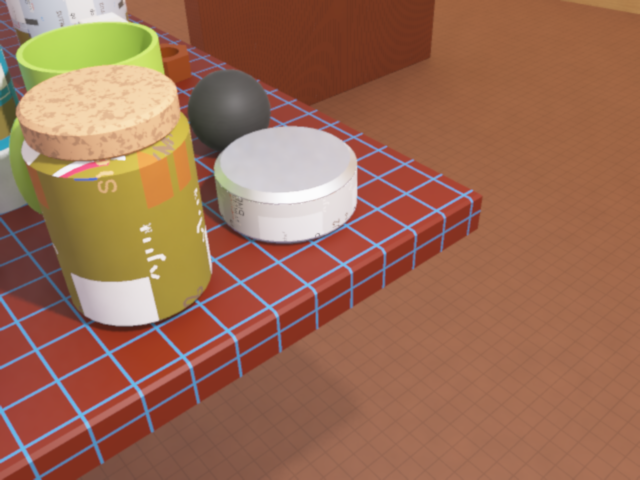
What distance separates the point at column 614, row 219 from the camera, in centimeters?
151.7 centimeters

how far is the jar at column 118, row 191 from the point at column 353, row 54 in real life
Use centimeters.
185.4 centimeters

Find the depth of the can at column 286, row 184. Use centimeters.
36.6 centimeters

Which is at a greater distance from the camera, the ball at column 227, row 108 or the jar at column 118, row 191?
The ball

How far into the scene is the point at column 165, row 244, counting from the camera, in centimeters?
30.3 centimeters

